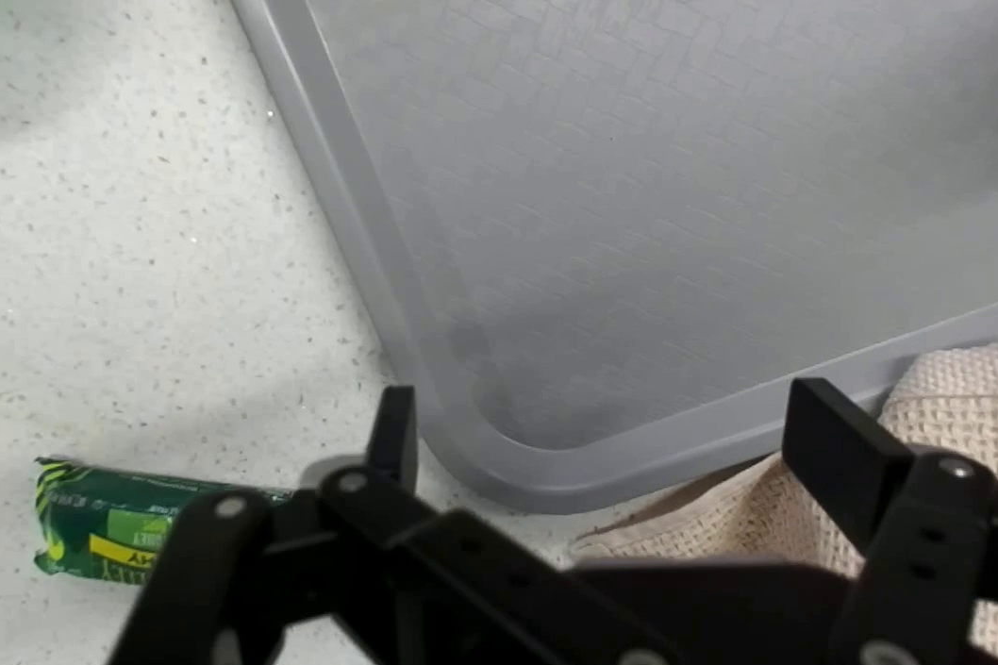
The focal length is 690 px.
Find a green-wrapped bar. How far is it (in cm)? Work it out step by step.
Location: (108, 519)
Endpoints: (119, 583), (136, 473)
Size in pixels = √((136 − 119)² + (583 − 473)²) = 111 px
Actual size ≈ 4.3 cm
Distance from the camera = focal length × actual size ÷ size in pixels = 690 × 4.3 ÷ 111 = 26.7 cm
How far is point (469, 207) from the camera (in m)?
0.252
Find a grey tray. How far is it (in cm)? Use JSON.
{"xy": [664, 189], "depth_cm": 24.9}
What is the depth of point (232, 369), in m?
0.273
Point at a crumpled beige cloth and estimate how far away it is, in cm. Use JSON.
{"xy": [985, 415], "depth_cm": 22.4}
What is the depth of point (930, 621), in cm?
7.4
